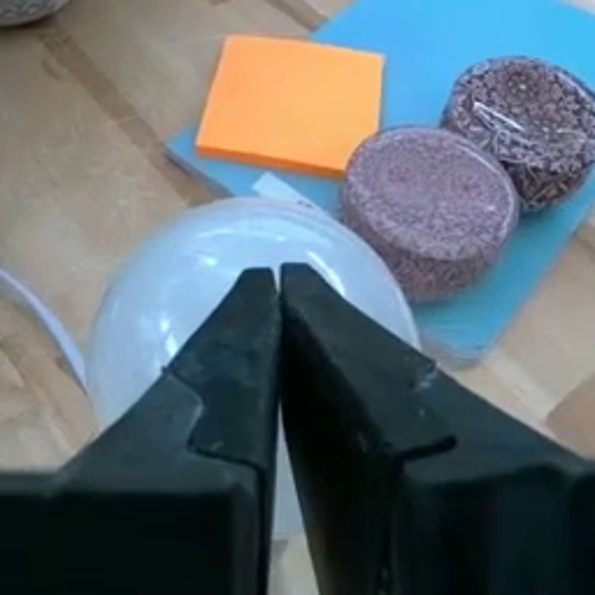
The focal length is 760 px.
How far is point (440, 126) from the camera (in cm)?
31.1
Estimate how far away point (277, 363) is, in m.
0.079
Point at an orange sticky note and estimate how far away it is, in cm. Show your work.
Pixel: (294, 91)
Edge pixels: (209, 90), (378, 119)
Span in pixels = √((378 - 209)² + (119 - 90)²) = 171 px
Physical span ≈ 7.7 cm
Depth = focal length · physical span / span in pixels = 760 · 7.7 / 171 = 34.2 cm
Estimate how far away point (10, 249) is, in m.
0.302
